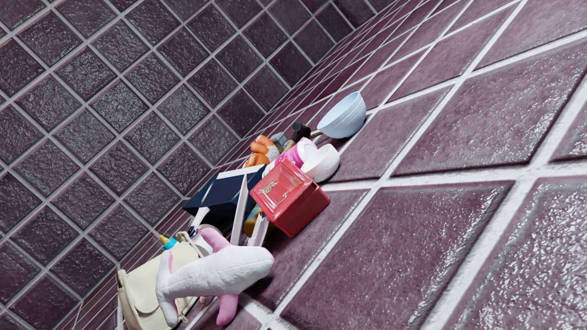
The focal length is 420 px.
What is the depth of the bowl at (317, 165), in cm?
103.2
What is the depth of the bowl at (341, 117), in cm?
116.6
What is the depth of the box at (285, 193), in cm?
92.5
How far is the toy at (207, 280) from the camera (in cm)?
84.9
